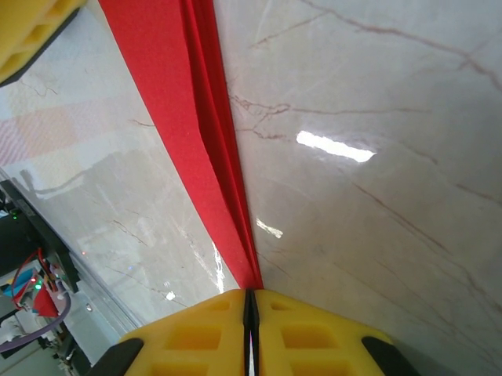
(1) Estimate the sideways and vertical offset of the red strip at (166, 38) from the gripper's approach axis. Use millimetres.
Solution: 20 millimetres to the left, 72 millimetres up
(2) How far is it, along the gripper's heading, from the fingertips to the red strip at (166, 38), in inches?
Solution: about 0.3 inches
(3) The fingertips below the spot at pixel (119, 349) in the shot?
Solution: no
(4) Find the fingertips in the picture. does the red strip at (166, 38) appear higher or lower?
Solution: higher
